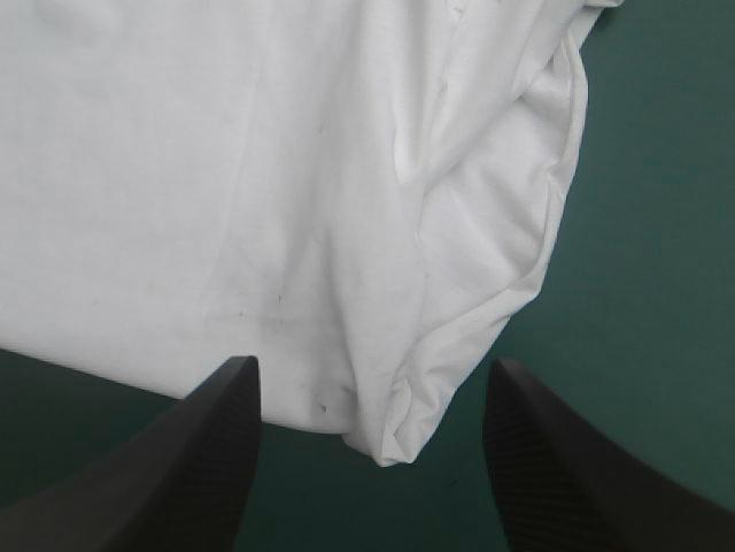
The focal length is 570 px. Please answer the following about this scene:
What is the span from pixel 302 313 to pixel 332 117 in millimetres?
94

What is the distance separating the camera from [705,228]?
0.828ft

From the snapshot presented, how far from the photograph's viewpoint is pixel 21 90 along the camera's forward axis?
0.298 metres

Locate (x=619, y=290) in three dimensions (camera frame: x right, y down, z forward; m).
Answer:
(0.114, 0.018, 0.256)

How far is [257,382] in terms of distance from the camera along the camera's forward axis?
0.120 meters

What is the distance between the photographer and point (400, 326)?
232 mm

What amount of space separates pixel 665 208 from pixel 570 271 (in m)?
0.050

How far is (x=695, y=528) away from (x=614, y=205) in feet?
0.705

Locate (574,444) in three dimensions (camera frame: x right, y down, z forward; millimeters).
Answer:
(31, 29, 85)

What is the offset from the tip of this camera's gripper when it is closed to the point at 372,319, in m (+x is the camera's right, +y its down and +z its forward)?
(0.001, -0.004, 0.110)

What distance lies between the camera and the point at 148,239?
0.280 meters

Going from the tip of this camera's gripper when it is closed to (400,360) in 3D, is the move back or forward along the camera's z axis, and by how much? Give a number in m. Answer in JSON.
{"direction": "forward", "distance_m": 0.111}

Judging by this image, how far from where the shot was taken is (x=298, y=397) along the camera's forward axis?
0.858 ft

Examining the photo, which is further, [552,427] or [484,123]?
[484,123]

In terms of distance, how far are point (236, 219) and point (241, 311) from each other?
0.044 metres

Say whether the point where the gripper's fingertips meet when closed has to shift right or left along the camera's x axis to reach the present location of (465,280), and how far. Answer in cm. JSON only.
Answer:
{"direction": "right", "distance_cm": 4.4}

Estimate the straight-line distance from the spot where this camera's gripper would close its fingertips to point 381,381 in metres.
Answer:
0.109

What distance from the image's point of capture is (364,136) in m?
0.257

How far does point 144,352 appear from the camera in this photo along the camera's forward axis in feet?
0.889

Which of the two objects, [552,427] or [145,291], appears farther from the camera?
[145,291]

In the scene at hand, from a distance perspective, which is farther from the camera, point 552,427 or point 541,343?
point 541,343

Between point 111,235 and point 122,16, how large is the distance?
11.3 cm

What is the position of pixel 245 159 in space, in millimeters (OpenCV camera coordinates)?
(-59, -44, 279)

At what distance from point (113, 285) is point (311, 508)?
143mm

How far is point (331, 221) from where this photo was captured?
255mm
